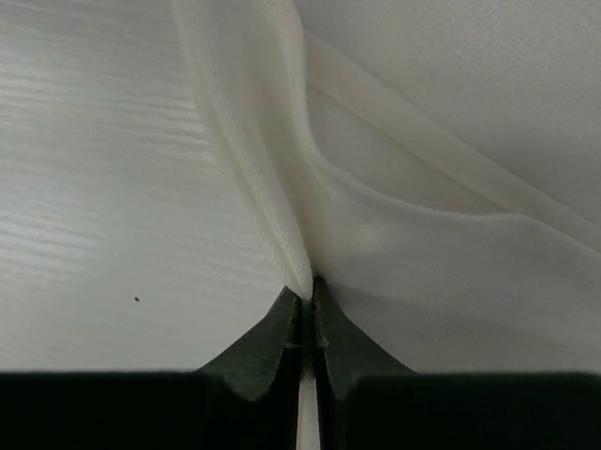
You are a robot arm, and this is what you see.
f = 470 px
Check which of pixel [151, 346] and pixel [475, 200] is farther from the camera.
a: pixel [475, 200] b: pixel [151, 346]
b: pixel [151, 346]

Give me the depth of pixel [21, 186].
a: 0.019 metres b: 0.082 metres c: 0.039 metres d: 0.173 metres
d: 0.173 metres

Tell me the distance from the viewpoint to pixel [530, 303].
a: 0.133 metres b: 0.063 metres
a: 0.133 metres

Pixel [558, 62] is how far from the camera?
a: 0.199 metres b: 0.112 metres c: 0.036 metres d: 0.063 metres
b: 0.112 metres

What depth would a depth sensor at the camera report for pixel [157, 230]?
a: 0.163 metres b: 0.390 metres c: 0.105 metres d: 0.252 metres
a: 0.163 metres

